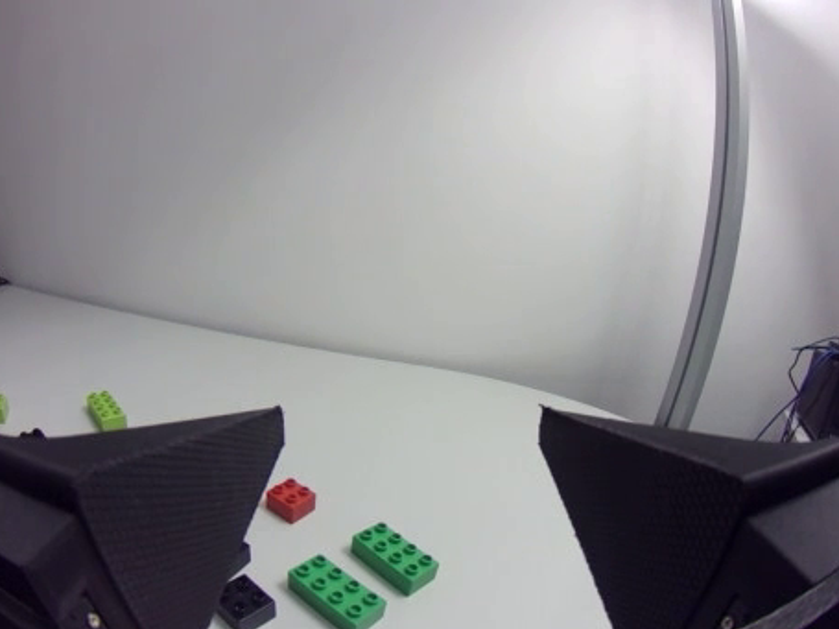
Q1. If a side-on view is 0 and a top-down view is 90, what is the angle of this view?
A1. 11°

